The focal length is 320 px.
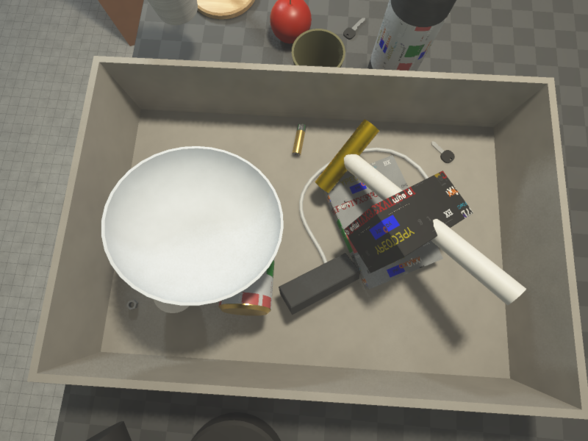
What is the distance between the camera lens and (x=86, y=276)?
0.425m

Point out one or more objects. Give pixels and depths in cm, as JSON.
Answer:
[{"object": "bowl", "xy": [192, 226], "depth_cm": 41.2}, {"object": "battery", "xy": [299, 140], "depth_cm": 51.3}, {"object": "block", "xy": [319, 283], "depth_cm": 44.3}, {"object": "hammer", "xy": [443, 231], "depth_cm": 37.2}]

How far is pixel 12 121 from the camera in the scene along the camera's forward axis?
157.3 cm

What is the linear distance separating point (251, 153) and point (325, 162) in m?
0.122

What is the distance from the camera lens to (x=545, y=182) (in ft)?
1.343

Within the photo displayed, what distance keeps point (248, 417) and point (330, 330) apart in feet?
0.522

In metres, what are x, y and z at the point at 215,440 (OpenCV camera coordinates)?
(-0.100, 0.281, 0.414)

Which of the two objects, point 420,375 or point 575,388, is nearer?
point 575,388

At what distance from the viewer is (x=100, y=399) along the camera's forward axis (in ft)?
1.499

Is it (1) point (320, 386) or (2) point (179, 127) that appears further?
(2) point (179, 127)

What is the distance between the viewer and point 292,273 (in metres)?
0.486

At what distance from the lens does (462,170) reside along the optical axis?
0.516 meters

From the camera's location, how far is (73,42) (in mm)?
1656

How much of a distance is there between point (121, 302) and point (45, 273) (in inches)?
50.06

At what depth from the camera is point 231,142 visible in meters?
0.528

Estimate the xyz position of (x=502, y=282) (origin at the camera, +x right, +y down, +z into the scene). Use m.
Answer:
(0.215, 0.064, 0.335)

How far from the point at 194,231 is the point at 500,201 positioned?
455 mm
